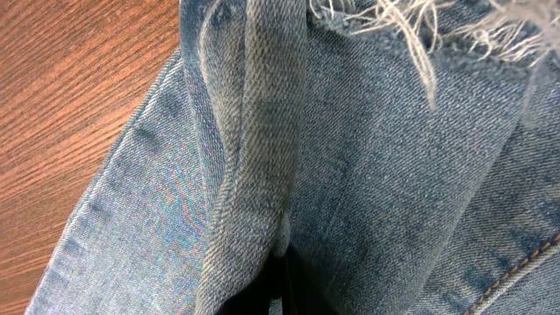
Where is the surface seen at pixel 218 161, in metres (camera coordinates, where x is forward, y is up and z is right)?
(0.096, -0.002, -0.020)

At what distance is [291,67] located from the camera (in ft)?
0.269

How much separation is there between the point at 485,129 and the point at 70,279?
0.587 ft

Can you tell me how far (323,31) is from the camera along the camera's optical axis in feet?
0.258

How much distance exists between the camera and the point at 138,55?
0.327 ft

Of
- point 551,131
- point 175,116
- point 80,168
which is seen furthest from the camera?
point 80,168

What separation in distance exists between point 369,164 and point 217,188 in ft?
0.168

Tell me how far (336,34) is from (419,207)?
54 millimetres

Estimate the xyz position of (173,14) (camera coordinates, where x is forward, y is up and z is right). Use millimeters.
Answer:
(93, 47, -34)

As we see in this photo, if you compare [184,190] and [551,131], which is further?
[184,190]

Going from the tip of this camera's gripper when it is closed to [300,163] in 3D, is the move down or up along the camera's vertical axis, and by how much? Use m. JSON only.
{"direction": "up", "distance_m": 0.033}

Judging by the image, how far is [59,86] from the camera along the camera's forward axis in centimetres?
11.4

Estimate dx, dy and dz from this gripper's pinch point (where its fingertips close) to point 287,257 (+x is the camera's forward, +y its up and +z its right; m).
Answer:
(-0.013, 0.006, 0.003)

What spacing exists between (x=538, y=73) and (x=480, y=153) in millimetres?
22

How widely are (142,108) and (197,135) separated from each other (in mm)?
24

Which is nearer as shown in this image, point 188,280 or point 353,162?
point 353,162

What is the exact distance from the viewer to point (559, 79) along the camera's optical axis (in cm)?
6.6

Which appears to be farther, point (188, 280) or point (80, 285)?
point (80, 285)

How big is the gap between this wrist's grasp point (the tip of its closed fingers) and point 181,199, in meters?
0.042

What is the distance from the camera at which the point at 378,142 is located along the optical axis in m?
0.081

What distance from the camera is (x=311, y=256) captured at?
97 millimetres

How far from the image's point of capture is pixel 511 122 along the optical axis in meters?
0.071

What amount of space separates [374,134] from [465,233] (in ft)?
0.126

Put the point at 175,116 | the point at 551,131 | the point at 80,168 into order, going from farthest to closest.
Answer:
the point at 80,168 > the point at 175,116 > the point at 551,131

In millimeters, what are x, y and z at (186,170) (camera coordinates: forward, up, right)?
(103, -5, -33)

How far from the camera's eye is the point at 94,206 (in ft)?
0.394

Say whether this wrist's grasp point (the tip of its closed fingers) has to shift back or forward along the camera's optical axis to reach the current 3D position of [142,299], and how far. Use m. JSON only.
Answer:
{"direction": "forward", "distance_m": 0.030}
